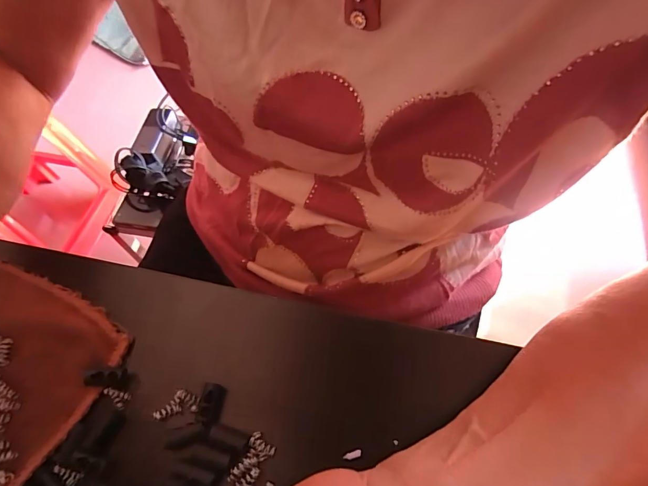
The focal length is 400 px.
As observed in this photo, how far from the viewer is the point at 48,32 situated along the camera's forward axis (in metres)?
0.253

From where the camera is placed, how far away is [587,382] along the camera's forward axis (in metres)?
0.151

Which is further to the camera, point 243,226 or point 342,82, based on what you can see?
point 243,226

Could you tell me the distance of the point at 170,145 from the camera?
0.892m

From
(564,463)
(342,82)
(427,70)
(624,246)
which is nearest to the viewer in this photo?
(564,463)

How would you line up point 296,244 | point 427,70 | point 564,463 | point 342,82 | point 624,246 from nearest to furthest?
point 564,463, point 427,70, point 342,82, point 296,244, point 624,246

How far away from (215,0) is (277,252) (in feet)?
0.642

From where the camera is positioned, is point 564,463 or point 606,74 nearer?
point 564,463

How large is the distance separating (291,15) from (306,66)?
27 millimetres

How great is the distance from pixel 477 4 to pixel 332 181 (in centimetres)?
14.8

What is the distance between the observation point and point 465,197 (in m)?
0.251

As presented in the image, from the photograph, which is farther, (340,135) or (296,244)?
(296,244)

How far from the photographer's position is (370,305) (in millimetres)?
355

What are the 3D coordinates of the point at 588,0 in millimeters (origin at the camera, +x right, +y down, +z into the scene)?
(106, -97, 163)

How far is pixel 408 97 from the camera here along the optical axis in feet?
0.708

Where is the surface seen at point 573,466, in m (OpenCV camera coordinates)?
(0.079, 0.071, 0.130)

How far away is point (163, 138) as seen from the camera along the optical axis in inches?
34.68

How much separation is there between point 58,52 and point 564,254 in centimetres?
107.6

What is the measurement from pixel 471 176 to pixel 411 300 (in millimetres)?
147

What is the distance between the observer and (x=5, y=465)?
0.187 m

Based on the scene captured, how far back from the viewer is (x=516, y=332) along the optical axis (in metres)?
1.068

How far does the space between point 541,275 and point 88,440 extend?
42.65 inches

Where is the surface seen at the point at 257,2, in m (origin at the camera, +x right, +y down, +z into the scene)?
(-0.036, -0.129, 0.217)
